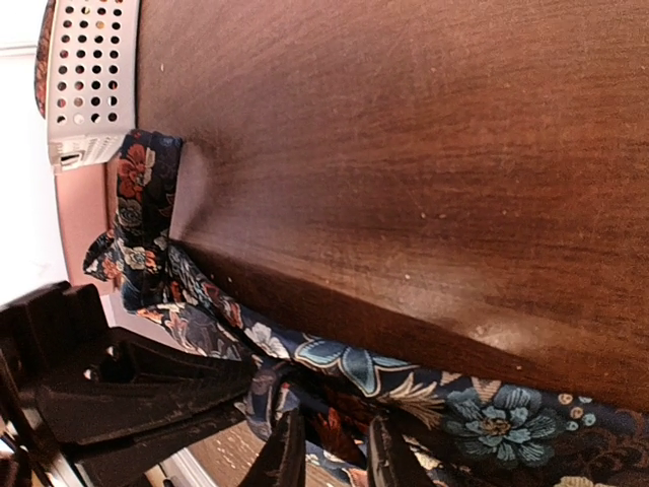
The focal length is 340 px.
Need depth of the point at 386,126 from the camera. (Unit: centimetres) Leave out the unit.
8.3
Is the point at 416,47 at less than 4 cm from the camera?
No.
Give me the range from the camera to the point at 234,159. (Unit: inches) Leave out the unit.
5.5
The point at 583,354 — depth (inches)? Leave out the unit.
2.2
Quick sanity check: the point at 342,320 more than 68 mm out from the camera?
Yes.
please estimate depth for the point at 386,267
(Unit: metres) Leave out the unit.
0.091
